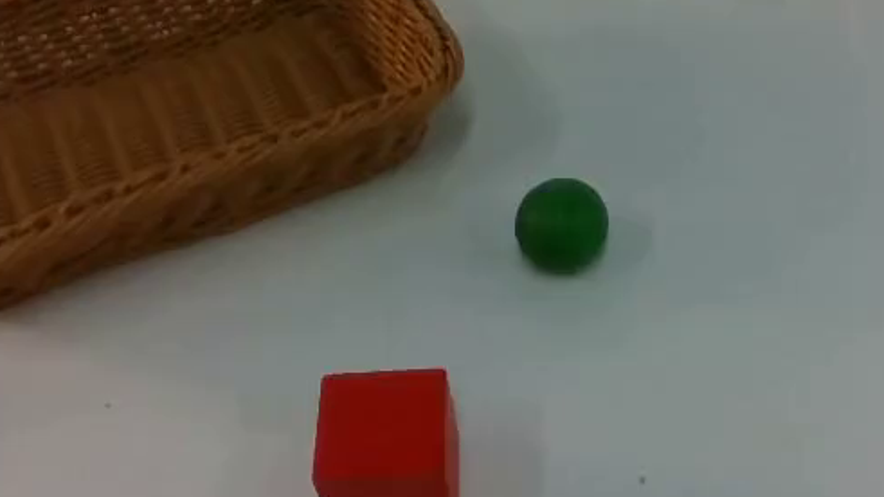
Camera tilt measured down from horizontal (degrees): 46
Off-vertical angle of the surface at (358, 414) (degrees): 89
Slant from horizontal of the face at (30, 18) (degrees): 77
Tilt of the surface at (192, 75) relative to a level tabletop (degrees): 0
